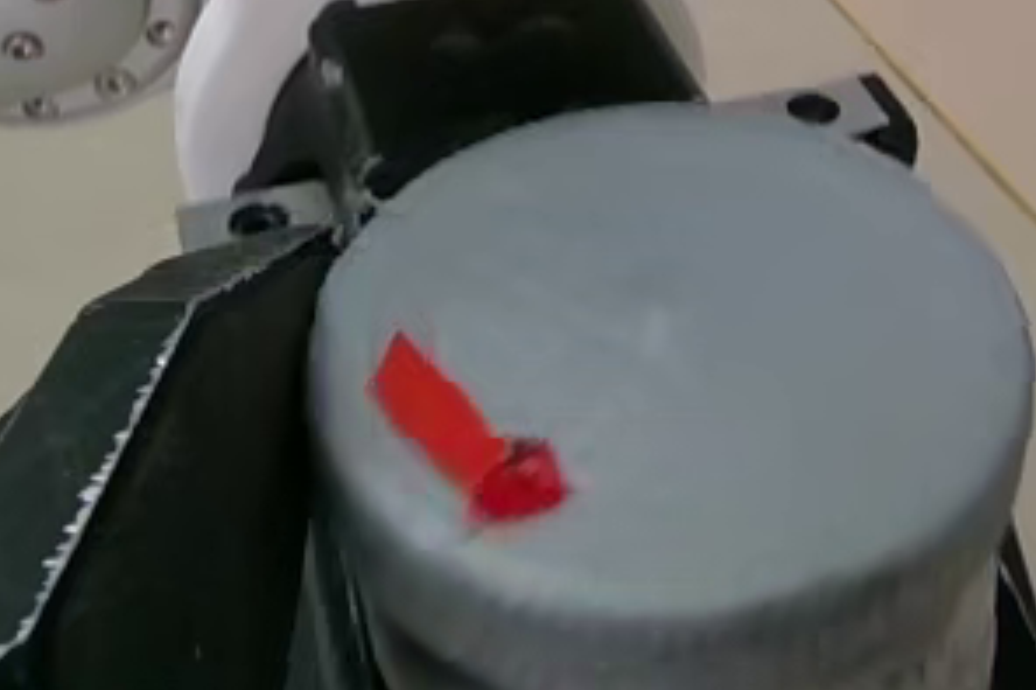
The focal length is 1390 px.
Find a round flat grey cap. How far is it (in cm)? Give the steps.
Location: (673, 352)
Endpoints: (312, 415), (1005, 532)
Apparent size = sqrt((1005 - 312)^2 + (532 - 415)^2) = 703 px
Real size ≈ 4.2 cm
Distance from the camera = focal length * real size / apparent size = 1390 * 4.2 / 703 = 8.3 cm
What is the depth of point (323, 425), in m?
0.08
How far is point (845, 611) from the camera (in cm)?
7.5
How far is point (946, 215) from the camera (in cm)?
9.8
